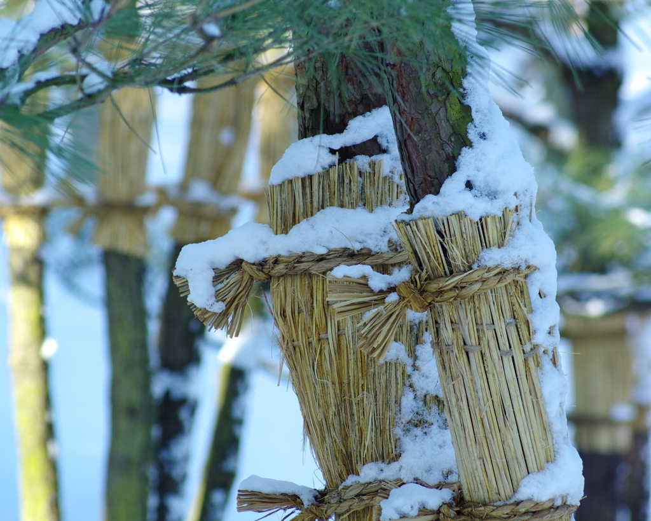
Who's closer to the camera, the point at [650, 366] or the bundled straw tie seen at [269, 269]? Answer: The bundled straw tie seen at [269, 269] sits closer.
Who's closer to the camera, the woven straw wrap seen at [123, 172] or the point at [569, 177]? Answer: The woven straw wrap seen at [123, 172] sits closer.
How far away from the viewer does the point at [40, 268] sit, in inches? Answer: I'd say 96.9 in.
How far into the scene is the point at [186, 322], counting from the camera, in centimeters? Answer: About 248.5 cm.
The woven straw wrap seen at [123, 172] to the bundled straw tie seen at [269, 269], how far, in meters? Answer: Around 1.179 m.
